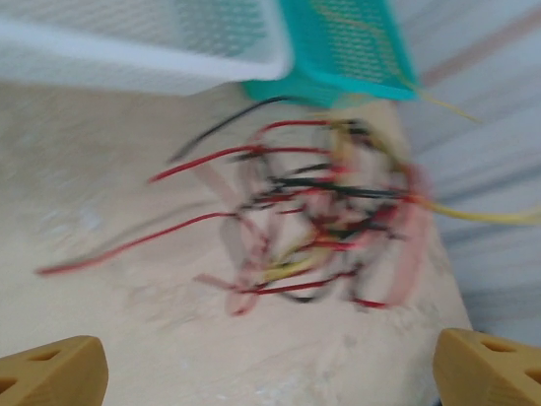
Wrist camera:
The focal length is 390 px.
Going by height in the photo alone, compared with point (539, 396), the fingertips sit higher.
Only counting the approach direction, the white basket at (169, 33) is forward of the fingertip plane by 35.5 centimetres.
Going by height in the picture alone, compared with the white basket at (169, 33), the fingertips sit lower.
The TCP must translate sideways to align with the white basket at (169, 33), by 9.8 centimetres to the left.
